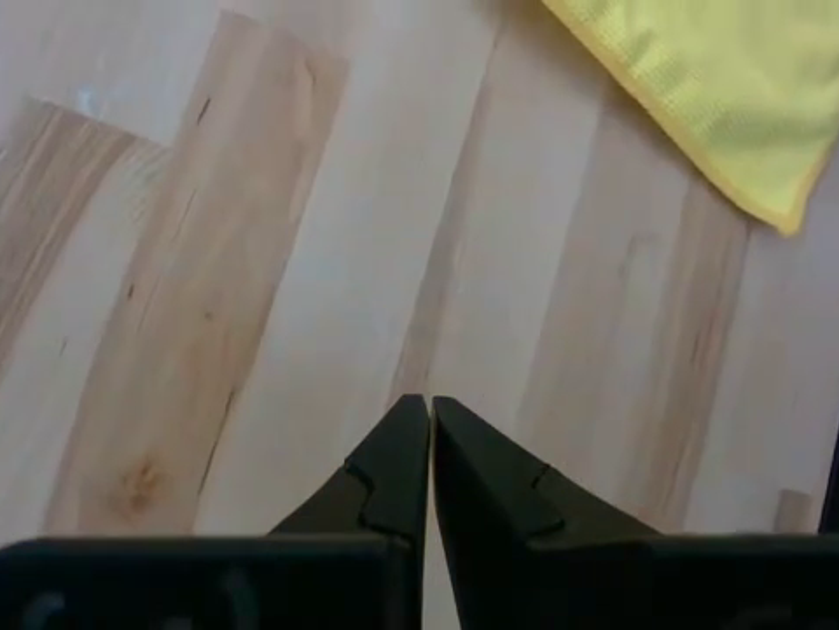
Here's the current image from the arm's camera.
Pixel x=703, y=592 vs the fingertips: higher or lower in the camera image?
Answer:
lower
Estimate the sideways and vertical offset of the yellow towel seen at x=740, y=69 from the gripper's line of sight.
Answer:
right by 0.134 m, up by 0.073 m
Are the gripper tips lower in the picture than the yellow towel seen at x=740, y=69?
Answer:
yes
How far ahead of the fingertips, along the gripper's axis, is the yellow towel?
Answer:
0.148 m
